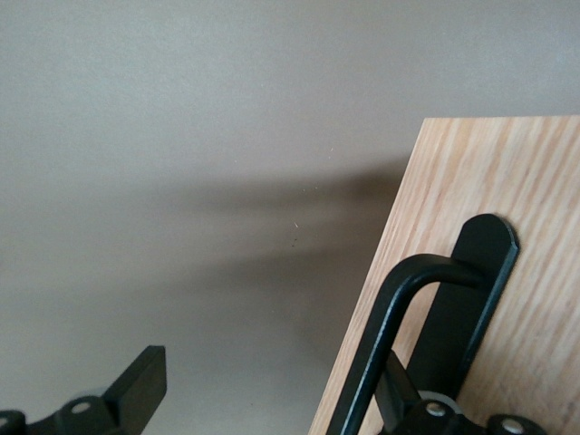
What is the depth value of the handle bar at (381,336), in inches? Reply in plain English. The distance from the camera to the handle bar at (381,336) is 5.0 in.
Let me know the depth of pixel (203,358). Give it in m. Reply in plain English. The z-distance from the camera to pixel (203,358) is 0.408 m.
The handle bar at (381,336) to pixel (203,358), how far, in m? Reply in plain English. Measured in 3D, the distance from the handle bar at (381,336) to pixel (203,358) is 0.334 m.
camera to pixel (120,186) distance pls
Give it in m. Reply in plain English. The distance between the lens and pixel (120,186) is 0.340 m.
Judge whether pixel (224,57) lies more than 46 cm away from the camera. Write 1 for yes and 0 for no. 0
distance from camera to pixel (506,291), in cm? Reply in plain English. The camera is separated from pixel (506,291) by 13.3 cm.
